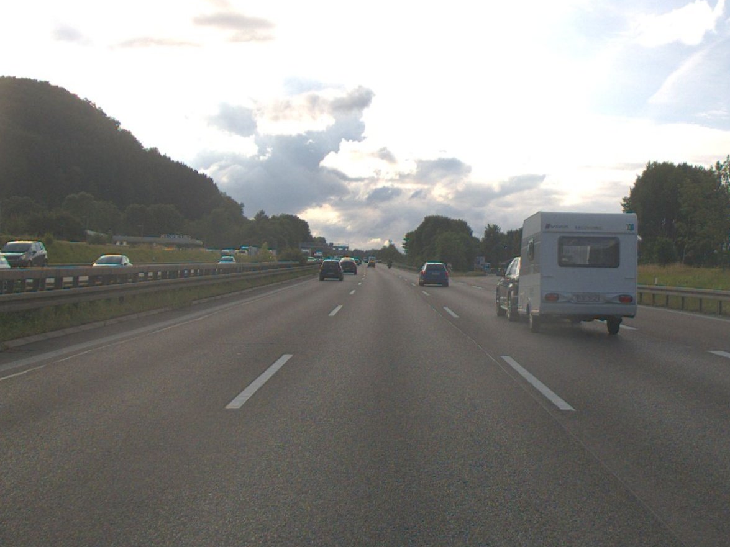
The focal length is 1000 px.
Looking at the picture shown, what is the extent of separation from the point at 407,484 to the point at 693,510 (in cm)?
192

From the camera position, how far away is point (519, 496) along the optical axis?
6692mm

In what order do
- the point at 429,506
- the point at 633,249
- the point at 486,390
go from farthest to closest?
the point at 633,249, the point at 486,390, the point at 429,506

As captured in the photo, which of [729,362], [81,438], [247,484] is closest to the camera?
[247,484]

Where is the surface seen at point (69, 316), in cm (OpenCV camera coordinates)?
(-630, 89, 2186)

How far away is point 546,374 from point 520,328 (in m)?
9.46

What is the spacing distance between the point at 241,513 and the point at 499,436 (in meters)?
3.37

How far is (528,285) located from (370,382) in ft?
35.3

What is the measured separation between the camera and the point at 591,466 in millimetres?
7589

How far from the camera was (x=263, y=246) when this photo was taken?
7122 cm

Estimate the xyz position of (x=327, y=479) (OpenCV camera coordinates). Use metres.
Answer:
(-0.27, 1.39, 7.18)

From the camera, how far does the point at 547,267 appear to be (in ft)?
66.3

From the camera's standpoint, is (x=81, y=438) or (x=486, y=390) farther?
(x=486, y=390)

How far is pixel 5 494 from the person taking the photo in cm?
672

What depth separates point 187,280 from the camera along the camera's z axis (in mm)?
34198

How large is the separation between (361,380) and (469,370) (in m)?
1.93

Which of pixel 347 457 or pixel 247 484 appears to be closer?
pixel 247 484

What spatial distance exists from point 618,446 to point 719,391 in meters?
4.18

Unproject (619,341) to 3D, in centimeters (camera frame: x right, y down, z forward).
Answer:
(500, 128, 1953)

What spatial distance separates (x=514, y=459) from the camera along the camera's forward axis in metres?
7.88

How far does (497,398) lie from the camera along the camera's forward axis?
1118 cm

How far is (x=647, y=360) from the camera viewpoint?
1573 centimetres

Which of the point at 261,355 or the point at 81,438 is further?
the point at 261,355
